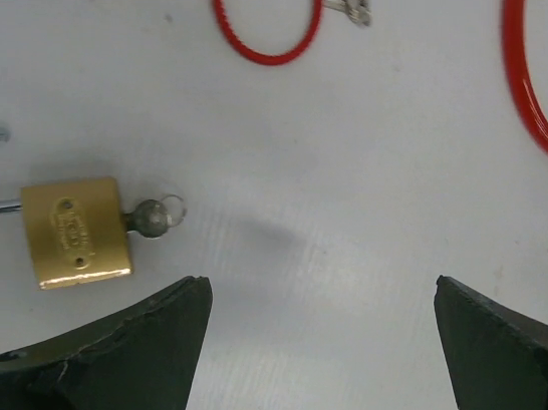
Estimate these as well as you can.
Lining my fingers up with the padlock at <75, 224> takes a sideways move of 11.1cm to the left.
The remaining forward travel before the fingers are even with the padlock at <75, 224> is 3.4cm.
